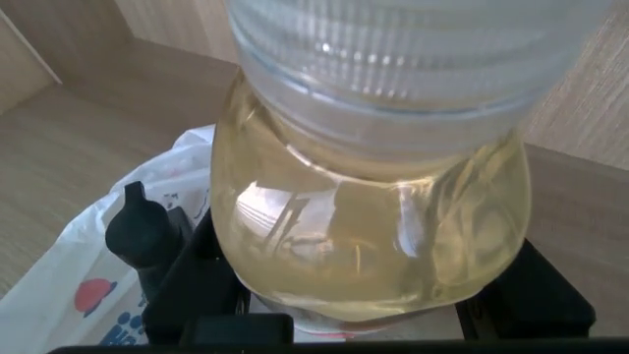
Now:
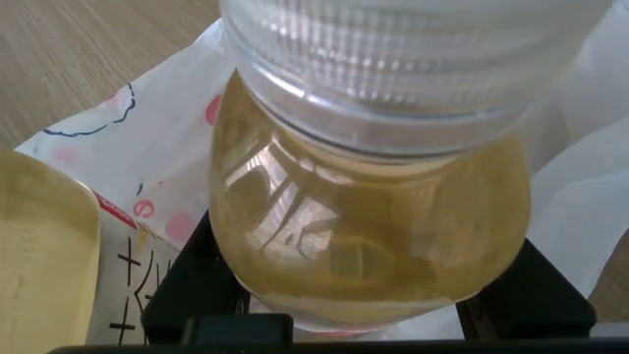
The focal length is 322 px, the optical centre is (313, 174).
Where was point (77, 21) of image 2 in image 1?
out of view
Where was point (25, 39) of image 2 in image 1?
out of view
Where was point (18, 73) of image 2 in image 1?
out of view
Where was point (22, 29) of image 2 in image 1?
out of view
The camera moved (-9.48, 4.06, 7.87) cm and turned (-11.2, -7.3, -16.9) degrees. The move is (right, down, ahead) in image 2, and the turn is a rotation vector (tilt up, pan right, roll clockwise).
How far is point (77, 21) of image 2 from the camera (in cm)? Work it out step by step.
Same point in image 1: out of view, so can't triangulate
Depth ≈ 29.1 cm
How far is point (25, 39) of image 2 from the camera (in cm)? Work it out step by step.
Same point in image 1: out of view, so can't triangulate
Depth ≈ 28.0 cm
